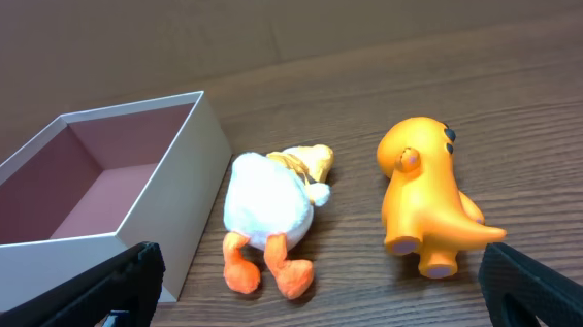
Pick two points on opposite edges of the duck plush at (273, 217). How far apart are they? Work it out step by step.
Actual size: about 7.0 cm
Edge pixels: (224, 212), (311, 222)
Size in pixels = sqrt((311 - 224)^2 + (222 - 212)^2) = 88 px
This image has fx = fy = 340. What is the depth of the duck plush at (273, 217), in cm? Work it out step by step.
Depth = focal length * actual size / size in pixels = 340 * 7.0 / 88 = 27.0 cm
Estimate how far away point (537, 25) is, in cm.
52.3
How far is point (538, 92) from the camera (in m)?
0.390
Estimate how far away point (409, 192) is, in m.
0.232
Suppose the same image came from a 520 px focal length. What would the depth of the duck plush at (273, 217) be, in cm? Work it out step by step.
Depth = focal length * actual size / size in pixels = 520 * 7.0 / 88 = 41.4 cm
